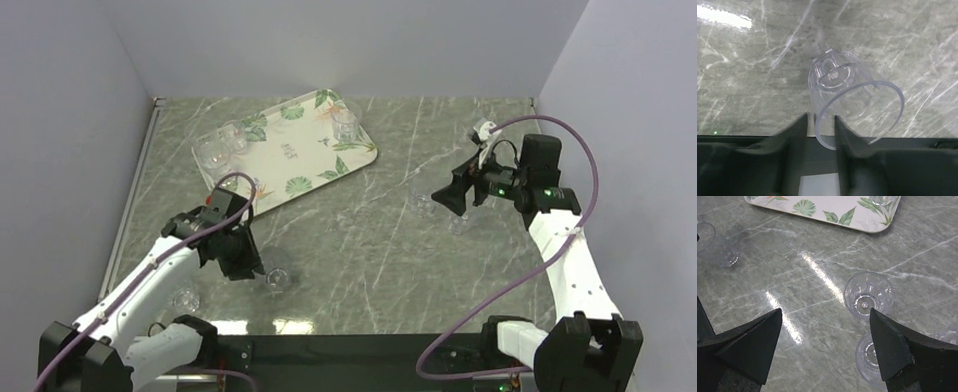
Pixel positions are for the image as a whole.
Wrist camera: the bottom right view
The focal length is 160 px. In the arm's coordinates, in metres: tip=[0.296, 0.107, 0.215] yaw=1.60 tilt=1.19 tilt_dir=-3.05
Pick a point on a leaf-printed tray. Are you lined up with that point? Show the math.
Leaf-printed tray: pixel (831, 210)
Going straight down, the gripper lands at: (843, 331)
Gap right in the image ≈ -0.023 m
Gap up in the image ≈ 0.316 m
Image right, in the arm's axes = (cos(yaw), sin(yaw)) = (cos(1.60), sin(1.60)) = (-0.029, 1.000)
Image up, in the arm's axes = (-sin(yaw), cos(yaw)) = (-1.000, -0.029)
Move = gap right × image right + gap up × image up = -0.023 × (-0.029, 1.000) + 0.316 × (-1.000, -0.029) = (-0.315, -0.032) m
Target = tip + move = (0.296, 0.107) + (-0.315, -0.032) = (-0.019, 0.075) m
Length of the move = √((-0.315)² + (-0.032)²) = 0.317 m
Lined up (within 0.02 m)? 0.317 ≥ 0.02, so no
